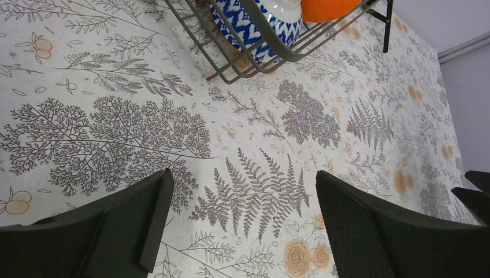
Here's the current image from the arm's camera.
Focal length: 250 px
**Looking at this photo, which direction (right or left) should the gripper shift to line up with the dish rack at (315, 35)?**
Right

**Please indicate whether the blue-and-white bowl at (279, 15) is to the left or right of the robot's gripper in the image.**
Right

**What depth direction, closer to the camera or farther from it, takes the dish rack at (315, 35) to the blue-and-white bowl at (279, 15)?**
Closer

